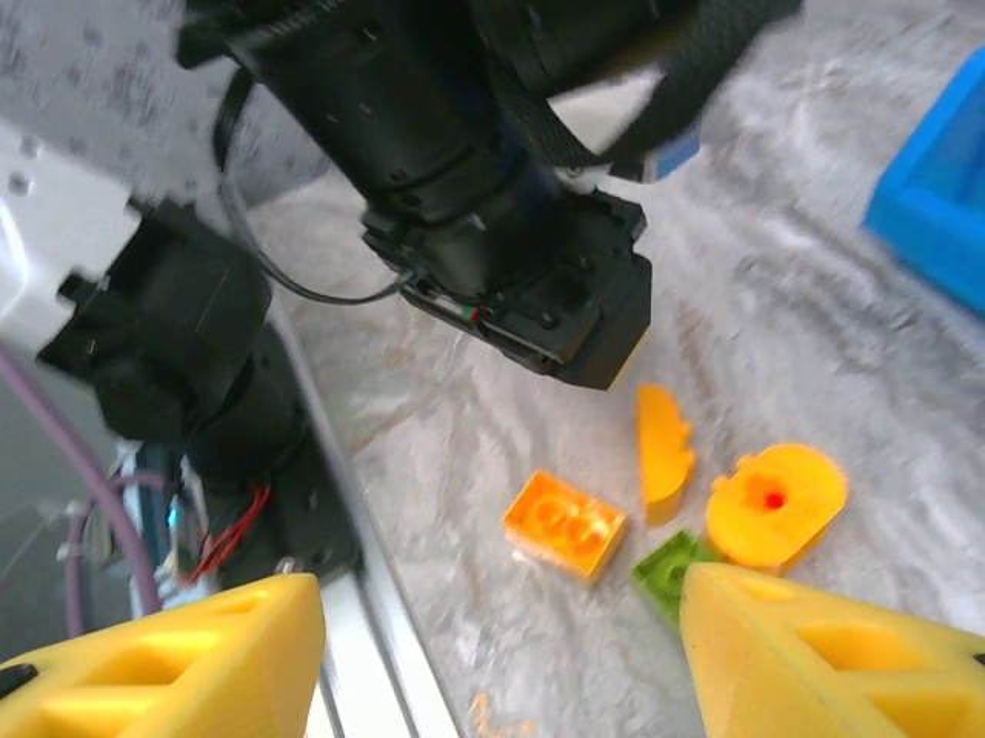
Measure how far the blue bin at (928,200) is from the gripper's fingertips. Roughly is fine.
roughly 331 mm
